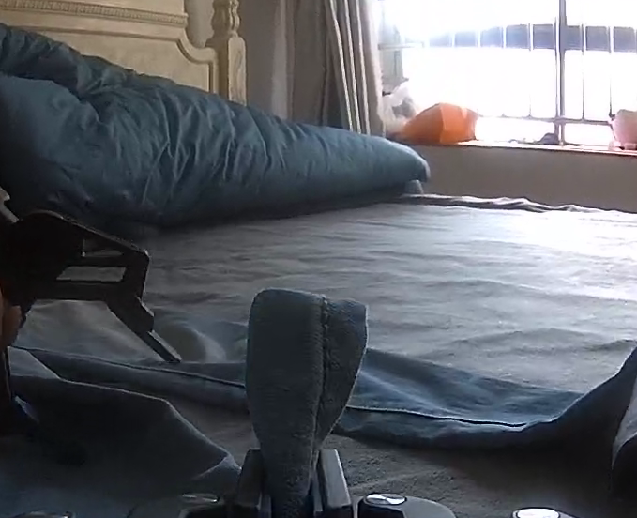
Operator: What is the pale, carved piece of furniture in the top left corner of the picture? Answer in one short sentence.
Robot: It is the headboard of a bed.
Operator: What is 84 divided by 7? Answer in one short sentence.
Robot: 84 divided by 7 is 12.
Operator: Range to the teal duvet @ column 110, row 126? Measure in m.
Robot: About 1.10 m from the camera.
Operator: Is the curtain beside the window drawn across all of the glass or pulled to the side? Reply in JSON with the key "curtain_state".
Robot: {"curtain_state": "pulled to the side"}
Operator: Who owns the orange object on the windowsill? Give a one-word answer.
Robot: Unknown
